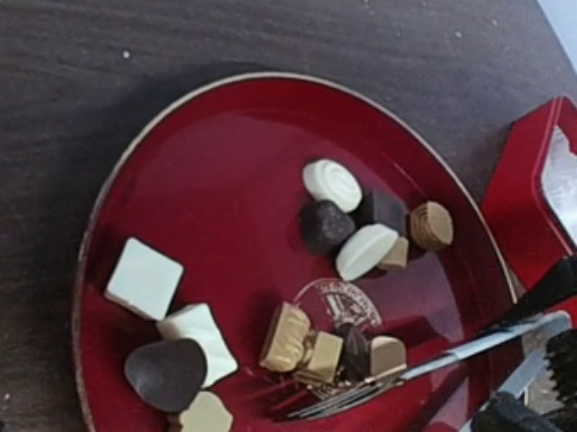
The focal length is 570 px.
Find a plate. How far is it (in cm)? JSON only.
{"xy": [206, 184], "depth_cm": 29.0}
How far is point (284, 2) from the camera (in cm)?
40.2
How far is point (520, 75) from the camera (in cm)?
58.8
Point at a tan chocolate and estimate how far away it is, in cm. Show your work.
Position in the image: (284, 348)
Edges: (276, 372), (297, 307)
Apparent size = √((297 - 276)² + (372 - 307)²) = 68 px
Physical size ≈ 3.2 cm
Distance = focal length × physical size / apparent size = 570 × 3.2 / 68 = 26.8 cm
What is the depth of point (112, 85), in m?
0.29
